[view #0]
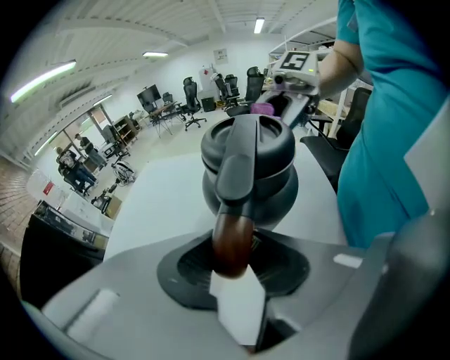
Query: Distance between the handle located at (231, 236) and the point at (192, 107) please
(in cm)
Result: 281
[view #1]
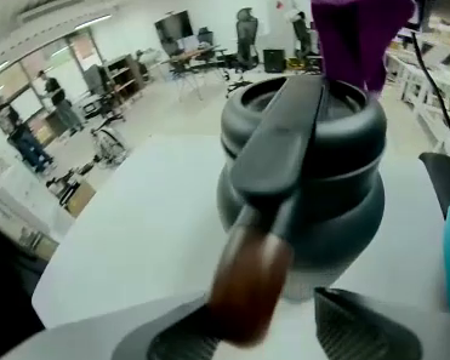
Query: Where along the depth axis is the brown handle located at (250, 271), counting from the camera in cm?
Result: 6
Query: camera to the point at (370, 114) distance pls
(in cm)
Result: 7
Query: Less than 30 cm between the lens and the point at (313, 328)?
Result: yes
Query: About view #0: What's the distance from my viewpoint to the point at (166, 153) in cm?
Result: 206
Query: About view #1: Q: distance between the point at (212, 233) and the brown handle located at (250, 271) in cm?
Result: 23
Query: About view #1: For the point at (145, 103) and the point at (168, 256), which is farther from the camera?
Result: point at (145, 103)
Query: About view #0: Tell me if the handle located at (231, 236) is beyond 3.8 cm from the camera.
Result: yes
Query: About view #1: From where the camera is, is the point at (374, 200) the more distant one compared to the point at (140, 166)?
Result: no
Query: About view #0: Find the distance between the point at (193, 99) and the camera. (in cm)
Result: 206
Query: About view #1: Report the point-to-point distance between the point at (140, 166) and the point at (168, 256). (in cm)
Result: 30
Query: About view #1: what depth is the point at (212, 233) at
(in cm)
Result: 29
